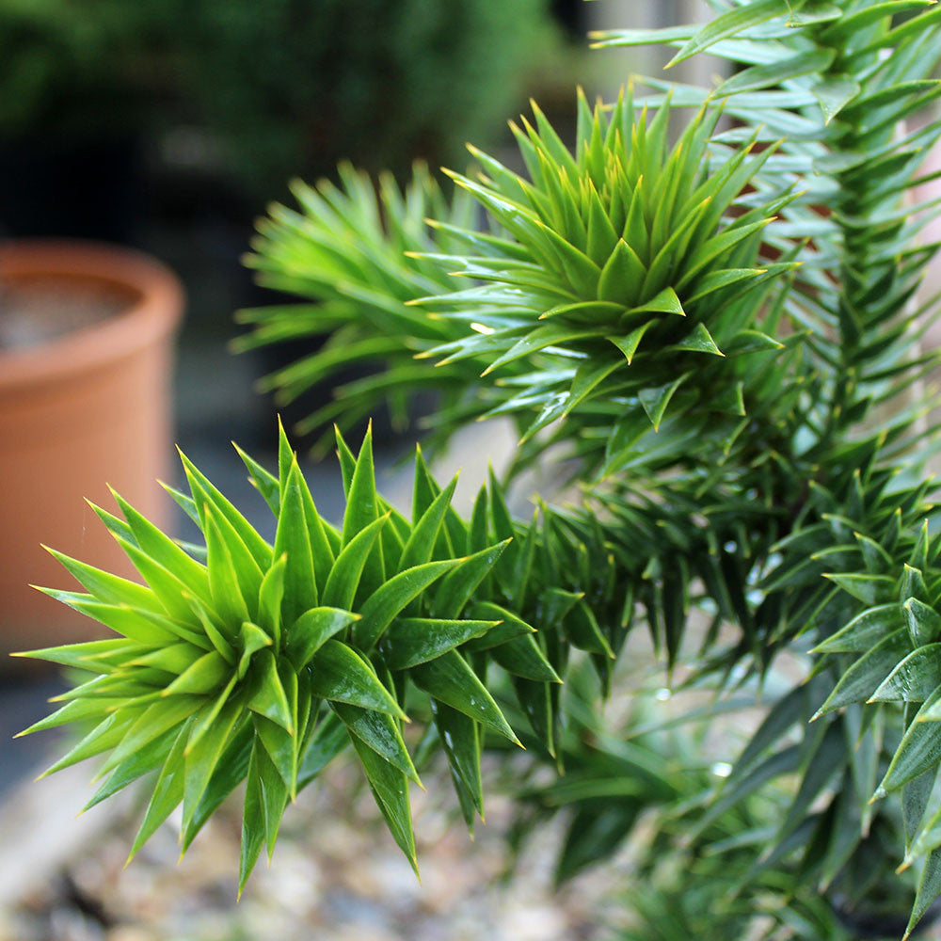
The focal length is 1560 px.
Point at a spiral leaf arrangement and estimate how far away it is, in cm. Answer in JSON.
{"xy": [292, 647], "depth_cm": 42.8}
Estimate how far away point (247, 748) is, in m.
0.443
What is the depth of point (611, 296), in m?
0.469
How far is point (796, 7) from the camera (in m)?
0.469
